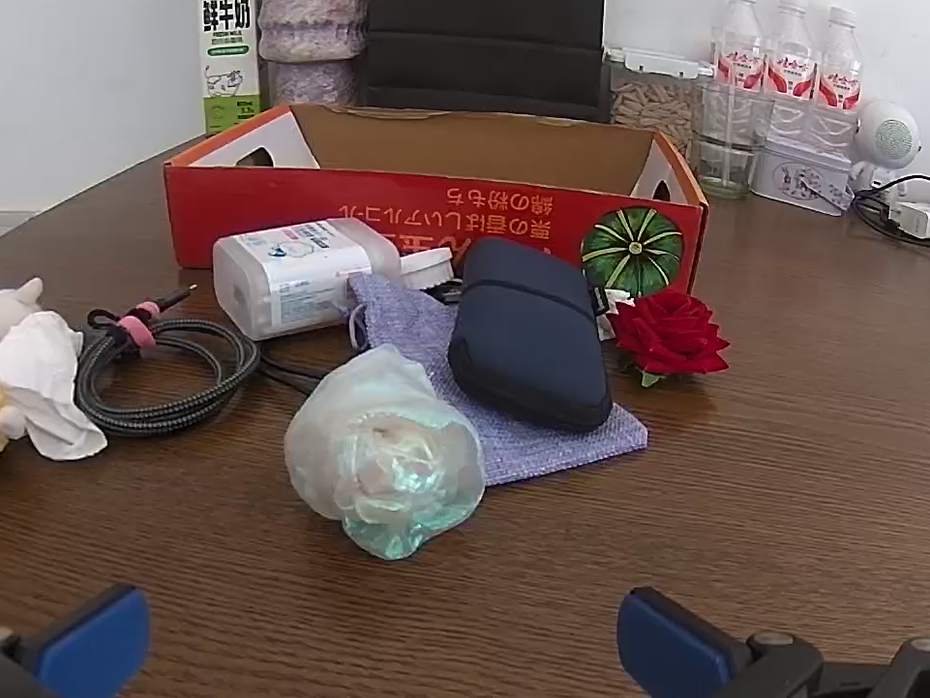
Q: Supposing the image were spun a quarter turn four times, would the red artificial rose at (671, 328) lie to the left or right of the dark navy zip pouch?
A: Right.
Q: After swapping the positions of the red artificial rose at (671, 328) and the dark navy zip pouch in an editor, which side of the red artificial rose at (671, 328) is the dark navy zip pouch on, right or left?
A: Right.
